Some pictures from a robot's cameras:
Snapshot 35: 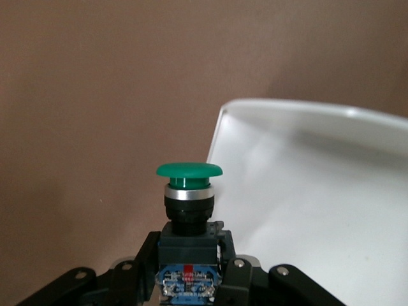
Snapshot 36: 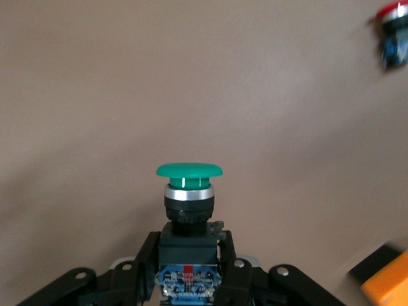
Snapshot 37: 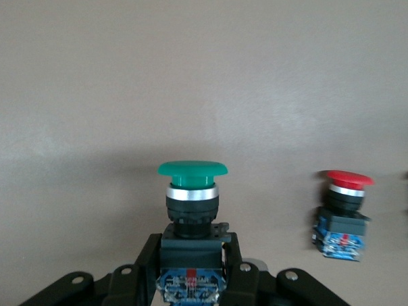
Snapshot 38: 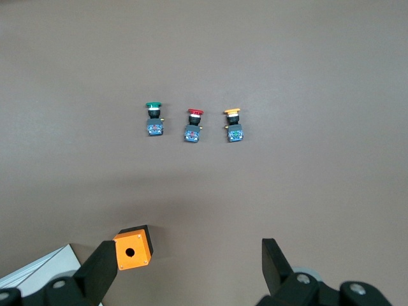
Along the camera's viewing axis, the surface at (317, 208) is 0.632 m out.
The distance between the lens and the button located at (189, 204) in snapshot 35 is 0.127 m.
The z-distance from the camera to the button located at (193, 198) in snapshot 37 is 0.134 m.
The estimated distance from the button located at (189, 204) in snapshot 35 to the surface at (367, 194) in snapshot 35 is 0.192 m.
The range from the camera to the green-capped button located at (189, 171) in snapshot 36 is 0.132 m.
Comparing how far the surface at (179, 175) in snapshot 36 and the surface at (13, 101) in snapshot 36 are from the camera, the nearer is the surface at (179, 175) in snapshot 36.
